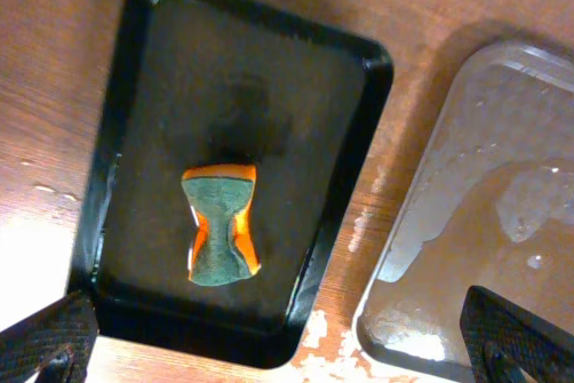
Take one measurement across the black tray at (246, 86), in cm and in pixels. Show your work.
True size ≈ 19.4 cm
Edges: (97, 140), (340, 223)
Apparent size = √((340 − 97)² + (223 − 140)²) = 257 px
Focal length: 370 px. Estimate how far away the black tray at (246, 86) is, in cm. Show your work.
Distance from the camera = focal length × true size ÷ apparent size = 370 × 19.4 ÷ 257 = 27.9 cm
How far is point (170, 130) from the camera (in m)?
0.295
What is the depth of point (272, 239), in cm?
32.3
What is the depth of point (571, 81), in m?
0.309
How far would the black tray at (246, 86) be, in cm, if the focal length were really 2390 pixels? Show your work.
Distance from the camera = focal length × true size ÷ apparent size = 2390 × 19.4 ÷ 257 = 180.4 cm
